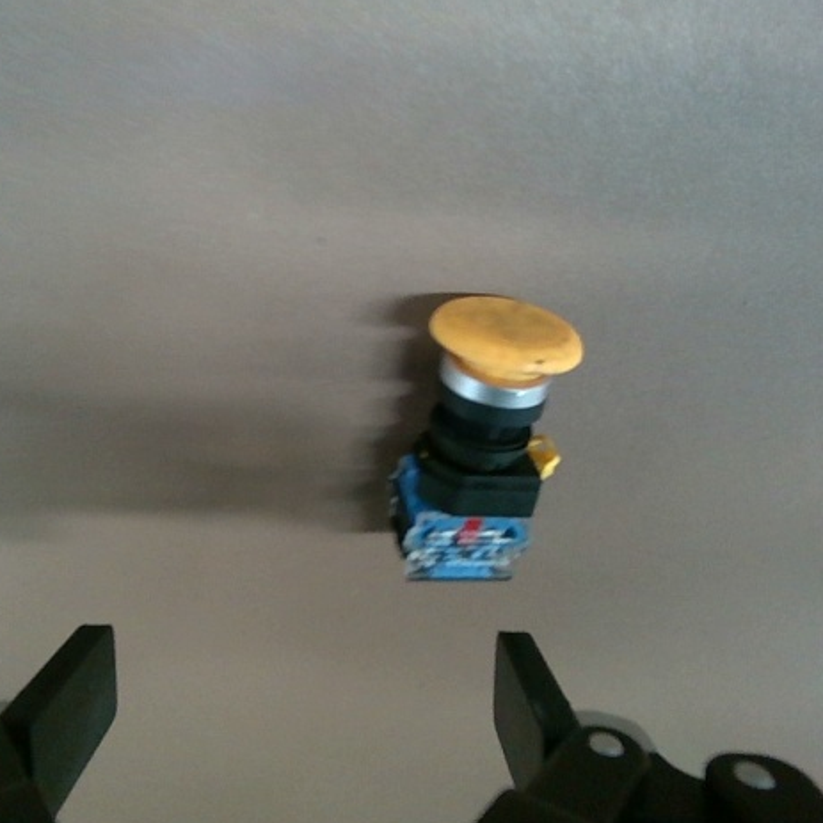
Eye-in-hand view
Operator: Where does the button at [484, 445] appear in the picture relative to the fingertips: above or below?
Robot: above
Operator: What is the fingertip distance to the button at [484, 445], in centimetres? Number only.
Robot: 7.4
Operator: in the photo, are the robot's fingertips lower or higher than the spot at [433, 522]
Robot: lower
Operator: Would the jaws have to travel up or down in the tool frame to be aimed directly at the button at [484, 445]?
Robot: up
